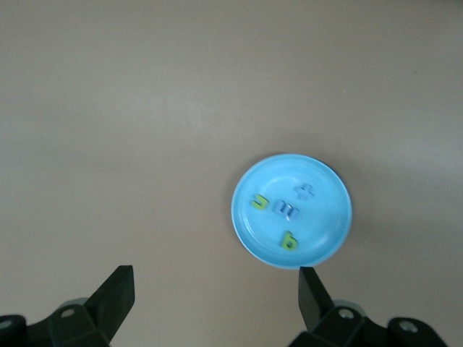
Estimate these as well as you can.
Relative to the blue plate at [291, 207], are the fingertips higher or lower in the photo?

lower

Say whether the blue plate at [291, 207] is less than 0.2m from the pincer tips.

no

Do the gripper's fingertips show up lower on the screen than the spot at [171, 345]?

no

